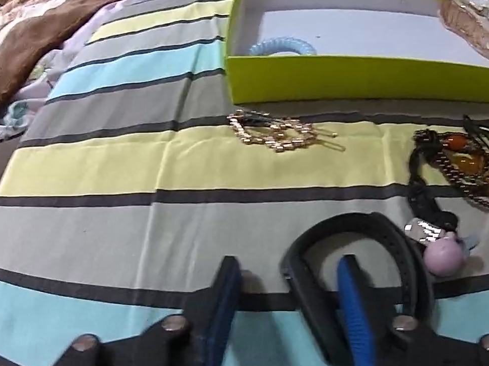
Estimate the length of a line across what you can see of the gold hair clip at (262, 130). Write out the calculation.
True size: about 5.1 cm
Endpoints: (230, 125), (318, 141)
Apparent size = sqrt((318 - 230)^2 + (141 - 125)^2) = 89 px
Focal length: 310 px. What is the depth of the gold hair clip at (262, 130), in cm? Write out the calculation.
Depth = focal length * true size / apparent size = 310 * 5.1 / 89 = 17.8 cm
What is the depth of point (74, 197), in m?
0.15
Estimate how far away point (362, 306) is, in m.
0.09
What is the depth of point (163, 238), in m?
0.14
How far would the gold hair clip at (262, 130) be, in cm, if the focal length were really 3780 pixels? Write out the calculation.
Depth = focal length * true size / apparent size = 3780 * 5.1 / 89 = 216.6 cm
